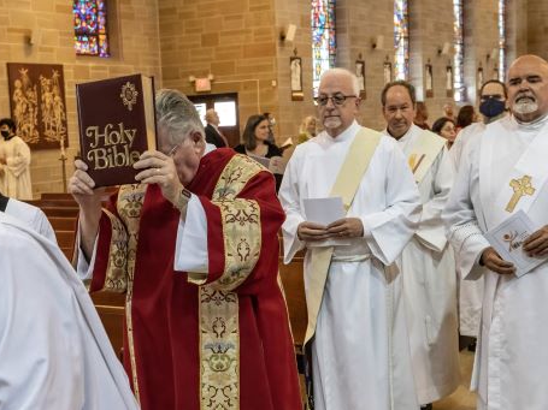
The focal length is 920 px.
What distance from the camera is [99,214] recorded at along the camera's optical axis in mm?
2880

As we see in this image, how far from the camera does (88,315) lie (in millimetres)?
1817

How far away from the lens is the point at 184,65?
50.0 feet

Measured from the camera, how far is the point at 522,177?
12.7 ft

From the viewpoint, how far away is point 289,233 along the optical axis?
4.41 metres

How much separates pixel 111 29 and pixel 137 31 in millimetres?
516

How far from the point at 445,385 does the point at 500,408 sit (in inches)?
58.4

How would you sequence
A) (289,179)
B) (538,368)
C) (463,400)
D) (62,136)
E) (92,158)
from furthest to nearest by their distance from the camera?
(62,136), (463,400), (289,179), (538,368), (92,158)

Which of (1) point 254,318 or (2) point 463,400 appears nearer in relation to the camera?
(1) point 254,318

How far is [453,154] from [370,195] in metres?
2.01

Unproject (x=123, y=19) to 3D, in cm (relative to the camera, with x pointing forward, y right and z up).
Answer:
(1448, -236, 290)

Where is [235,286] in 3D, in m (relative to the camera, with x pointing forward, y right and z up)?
(2.71, -0.11, -0.24)

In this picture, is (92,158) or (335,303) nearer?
(92,158)

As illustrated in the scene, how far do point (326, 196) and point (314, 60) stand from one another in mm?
12443

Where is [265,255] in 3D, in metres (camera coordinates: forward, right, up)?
(2.83, -0.03, -0.16)

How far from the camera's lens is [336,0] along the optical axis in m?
17.2

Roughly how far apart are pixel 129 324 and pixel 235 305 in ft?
1.20

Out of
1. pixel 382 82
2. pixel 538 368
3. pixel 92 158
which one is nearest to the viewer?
pixel 92 158

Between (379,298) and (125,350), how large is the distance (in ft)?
5.50

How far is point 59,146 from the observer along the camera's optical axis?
43.2ft

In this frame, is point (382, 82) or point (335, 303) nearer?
point (335, 303)

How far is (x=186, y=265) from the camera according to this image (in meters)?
2.60

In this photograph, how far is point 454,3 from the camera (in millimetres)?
22944
